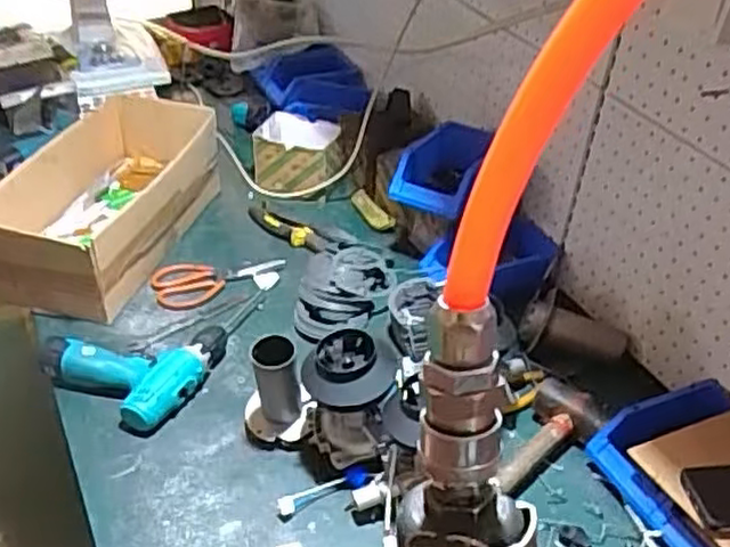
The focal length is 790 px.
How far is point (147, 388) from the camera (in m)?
1.015
